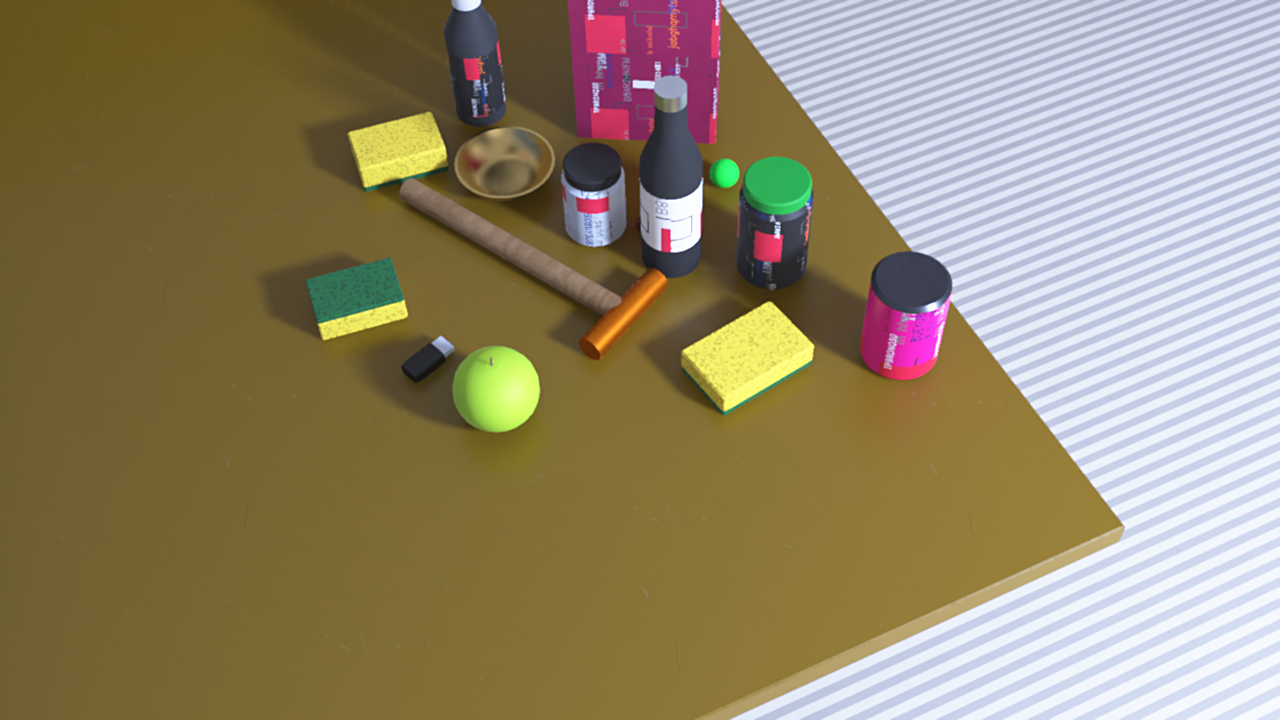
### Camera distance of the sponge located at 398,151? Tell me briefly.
5.3 feet.

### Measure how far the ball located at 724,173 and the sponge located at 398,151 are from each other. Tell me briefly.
Just about 1.1 feet.

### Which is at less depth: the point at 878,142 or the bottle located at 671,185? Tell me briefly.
The bottle located at 671,185 is closer.

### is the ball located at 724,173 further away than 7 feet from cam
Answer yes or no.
No.

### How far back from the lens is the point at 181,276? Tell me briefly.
Around 5.1 feet.

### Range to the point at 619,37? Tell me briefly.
Looks like 5.1 feet.

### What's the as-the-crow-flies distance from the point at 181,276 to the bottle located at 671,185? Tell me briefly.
My estimate is 1.7 feet.

